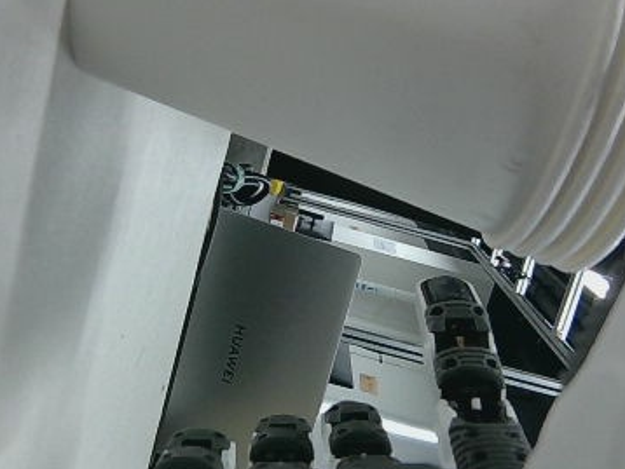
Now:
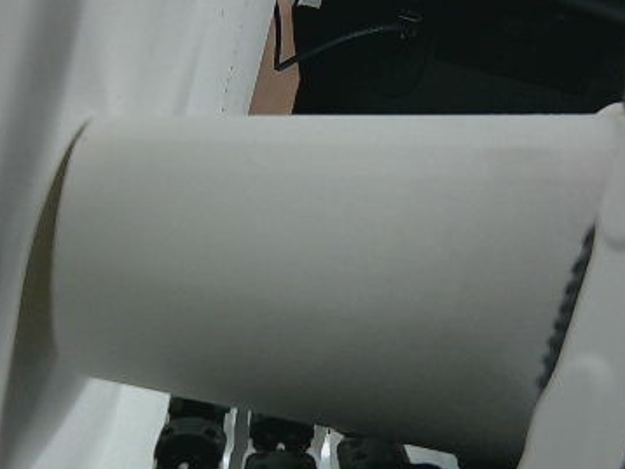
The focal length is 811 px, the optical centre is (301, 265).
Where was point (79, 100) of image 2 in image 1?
out of view
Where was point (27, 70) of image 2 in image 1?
out of view
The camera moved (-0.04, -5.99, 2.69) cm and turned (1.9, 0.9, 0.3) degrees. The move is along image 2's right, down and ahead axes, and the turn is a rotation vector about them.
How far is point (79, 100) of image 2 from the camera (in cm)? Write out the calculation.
Match in image 1: out of view, so can't triangulate
Depth ≈ 14.7 cm
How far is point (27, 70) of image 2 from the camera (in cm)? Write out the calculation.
Match in image 1: out of view, so can't triangulate
Depth ≈ 11.8 cm
